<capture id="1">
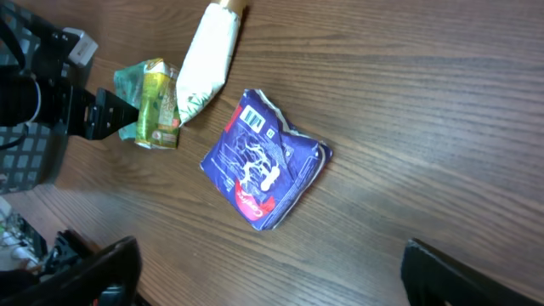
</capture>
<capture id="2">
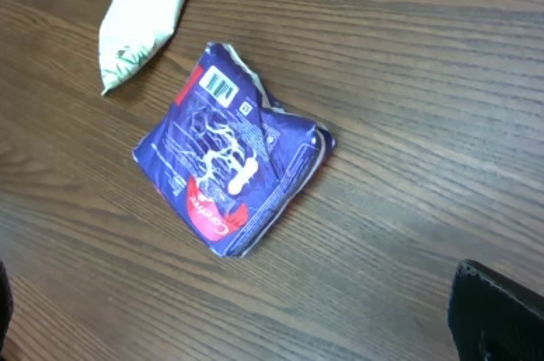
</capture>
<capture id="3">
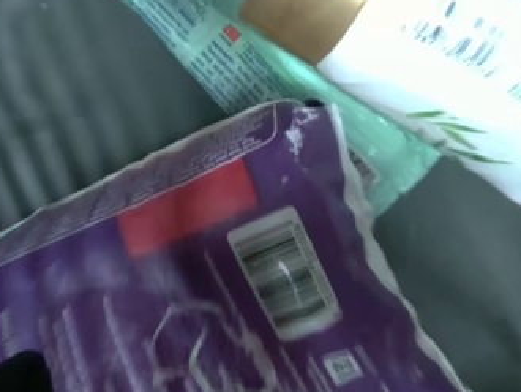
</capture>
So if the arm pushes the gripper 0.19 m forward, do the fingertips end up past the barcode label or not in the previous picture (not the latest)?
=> Nope
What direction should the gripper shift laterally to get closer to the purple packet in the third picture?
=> Left
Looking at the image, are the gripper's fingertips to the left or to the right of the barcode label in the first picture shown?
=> Right
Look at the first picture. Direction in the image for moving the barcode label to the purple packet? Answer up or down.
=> Down
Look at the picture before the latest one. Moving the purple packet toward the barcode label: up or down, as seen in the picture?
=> Up
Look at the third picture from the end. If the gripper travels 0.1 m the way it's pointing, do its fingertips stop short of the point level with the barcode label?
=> Yep
